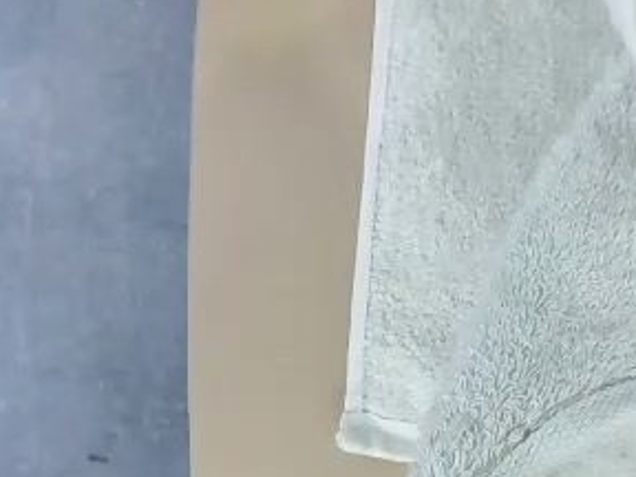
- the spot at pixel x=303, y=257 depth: 31 centimeters
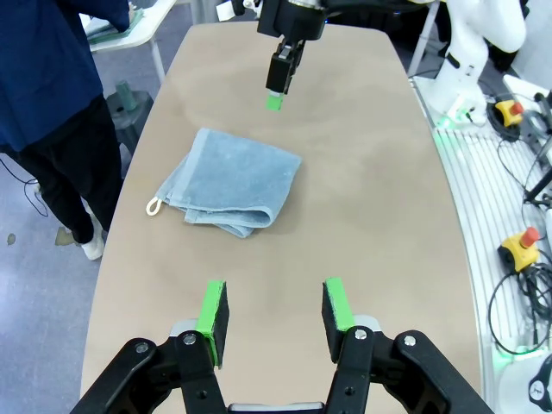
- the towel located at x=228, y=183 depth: 52 centimeters
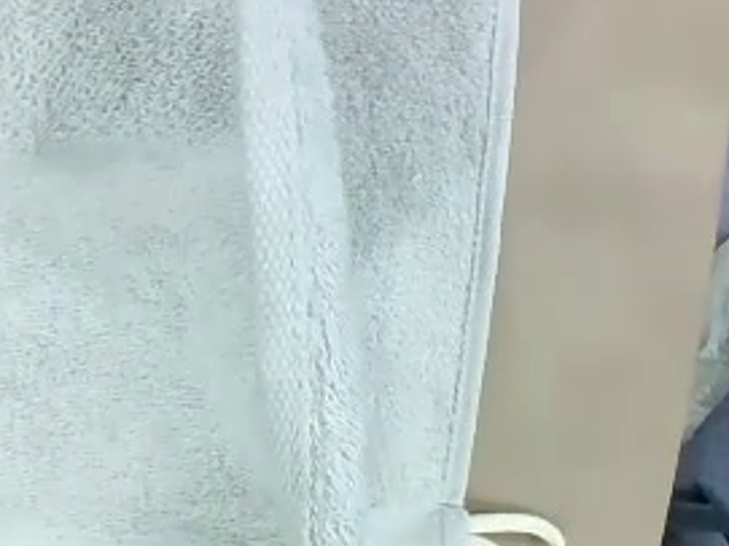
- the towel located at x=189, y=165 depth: 25 centimeters
